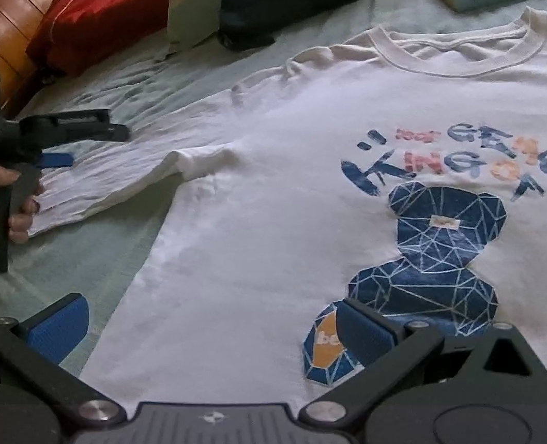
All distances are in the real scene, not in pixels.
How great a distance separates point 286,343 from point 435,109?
0.18 meters

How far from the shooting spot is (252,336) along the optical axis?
0.20 meters

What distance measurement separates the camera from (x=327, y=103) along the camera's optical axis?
0.30 m

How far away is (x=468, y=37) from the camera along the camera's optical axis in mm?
278

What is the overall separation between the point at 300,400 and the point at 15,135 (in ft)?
0.96

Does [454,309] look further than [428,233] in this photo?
No

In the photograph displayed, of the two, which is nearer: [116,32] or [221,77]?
[221,77]

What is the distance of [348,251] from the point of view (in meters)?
0.21

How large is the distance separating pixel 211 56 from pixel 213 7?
0.10 m

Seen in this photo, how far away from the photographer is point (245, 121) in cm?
34.4

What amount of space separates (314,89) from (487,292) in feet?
0.77

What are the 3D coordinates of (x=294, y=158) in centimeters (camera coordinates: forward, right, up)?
(27.8, 1.6, 4.6)

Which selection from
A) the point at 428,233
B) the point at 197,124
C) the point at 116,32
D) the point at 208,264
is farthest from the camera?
the point at 116,32

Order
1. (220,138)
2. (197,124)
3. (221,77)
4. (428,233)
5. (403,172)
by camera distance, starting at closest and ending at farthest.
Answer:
(428,233), (403,172), (220,138), (197,124), (221,77)

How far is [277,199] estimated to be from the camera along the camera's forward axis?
0.856 ft

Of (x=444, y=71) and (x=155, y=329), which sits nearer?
(x=155, y=329)

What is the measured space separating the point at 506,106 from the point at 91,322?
0.34 metres

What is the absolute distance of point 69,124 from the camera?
0.29 meters

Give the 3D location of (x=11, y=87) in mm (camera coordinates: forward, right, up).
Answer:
(995, -846, 446)

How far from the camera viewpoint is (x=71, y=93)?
783mm

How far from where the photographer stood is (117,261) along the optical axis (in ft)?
0.99

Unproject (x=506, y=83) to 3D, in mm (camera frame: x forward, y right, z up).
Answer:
(228, 172, 95)

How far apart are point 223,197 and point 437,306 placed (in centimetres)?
17.5
